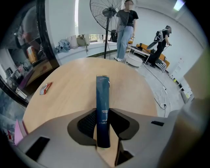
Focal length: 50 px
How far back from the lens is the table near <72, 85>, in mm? 155 millimetres
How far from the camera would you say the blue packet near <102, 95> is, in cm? 10.1 centimetres
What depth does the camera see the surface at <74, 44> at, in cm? 69.8 centimetres
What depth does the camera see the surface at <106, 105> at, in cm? 9.8 centimetres
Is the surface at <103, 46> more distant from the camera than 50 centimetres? Yes
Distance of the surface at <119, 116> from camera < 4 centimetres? No
